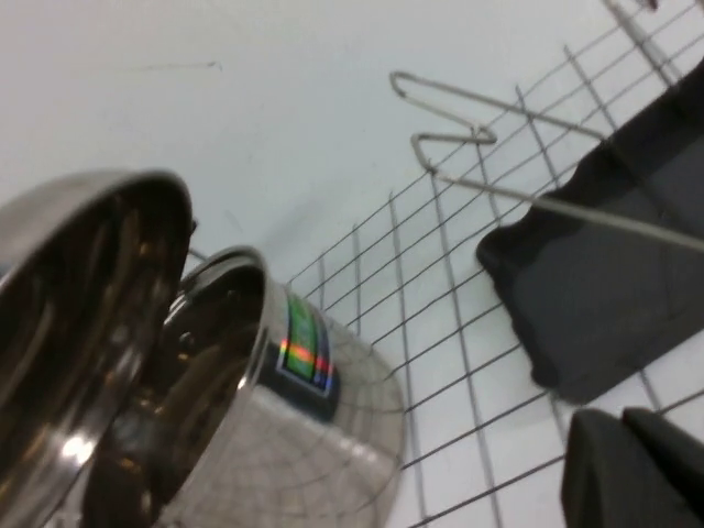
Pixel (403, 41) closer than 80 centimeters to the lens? Yes.
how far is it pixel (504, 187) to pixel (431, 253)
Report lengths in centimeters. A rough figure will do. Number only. 7
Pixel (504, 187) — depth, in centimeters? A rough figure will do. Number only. 50
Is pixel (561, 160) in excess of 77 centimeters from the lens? No.
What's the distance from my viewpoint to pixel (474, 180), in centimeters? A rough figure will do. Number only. 53
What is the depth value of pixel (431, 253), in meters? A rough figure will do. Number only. 0.52
